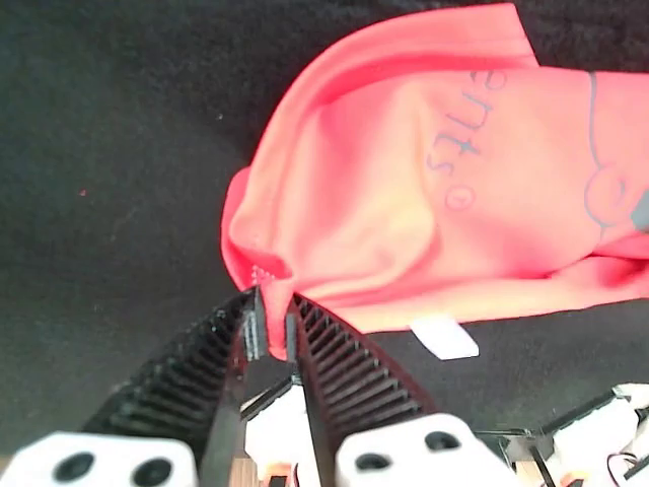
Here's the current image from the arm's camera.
closer one (pixel (x=469, y=402), pixel (x=183, y=165)) - Pixel (x=183, y=165).
pixel (x=469, y=402) to pixel (x=455, y=374) straight line - 33 millimetres.
sensor-to-pixel (x=455, y=374) distance - 304 millimetres.
depth of pixel (x=395, y=50) - 171 millimetres.
range delta pixel (x=307, y=85) minus pixel (x=458, y=454) - 98 millimetres.
measured depth of pixel (x=210, y=444) - 81 millimetres.
point-to-point distance pixel (x=307, y=85)–pixel (x=395, y=50) - 35 millimetres.
